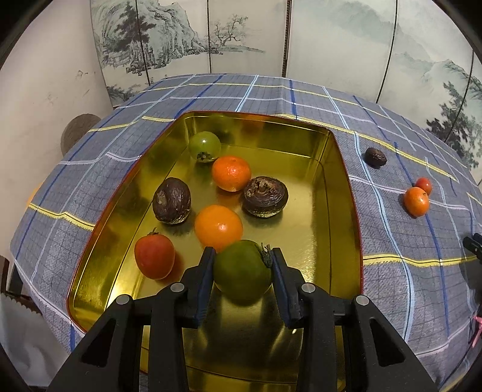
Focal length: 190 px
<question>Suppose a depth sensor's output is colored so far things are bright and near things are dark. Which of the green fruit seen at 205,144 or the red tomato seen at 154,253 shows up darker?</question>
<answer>the red tomato</answer>
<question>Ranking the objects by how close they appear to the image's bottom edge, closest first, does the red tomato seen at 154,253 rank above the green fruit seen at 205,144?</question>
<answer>yes</answer>
